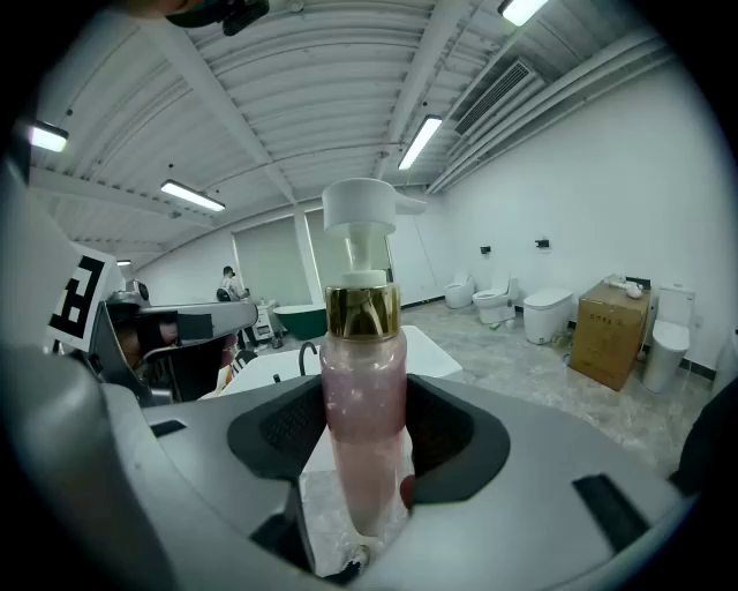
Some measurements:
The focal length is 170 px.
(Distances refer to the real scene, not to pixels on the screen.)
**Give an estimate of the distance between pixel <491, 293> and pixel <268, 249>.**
Approximately 4.231 metres.

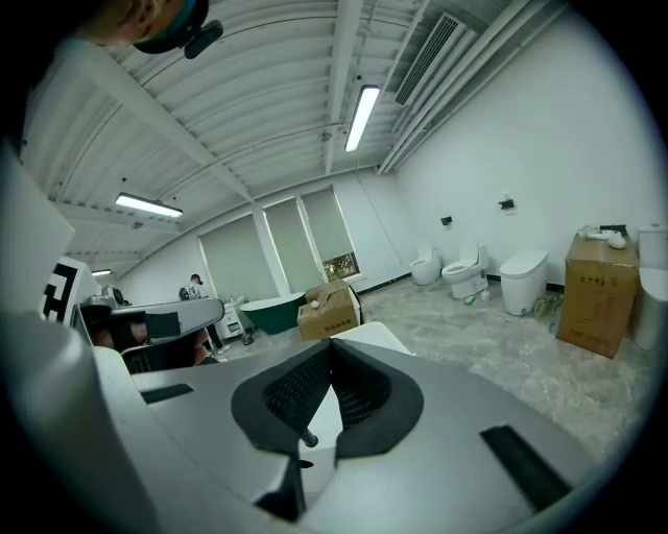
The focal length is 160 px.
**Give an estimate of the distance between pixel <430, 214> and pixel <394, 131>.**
Approximately 1.643 metres.

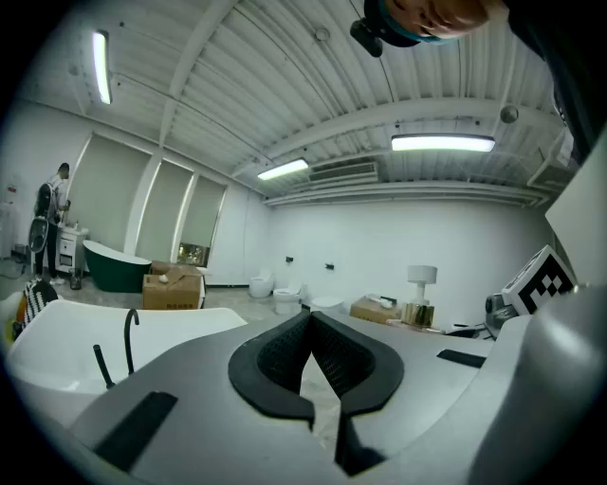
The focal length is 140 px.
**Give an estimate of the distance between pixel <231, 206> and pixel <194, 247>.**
Approximately 1.331 metres.

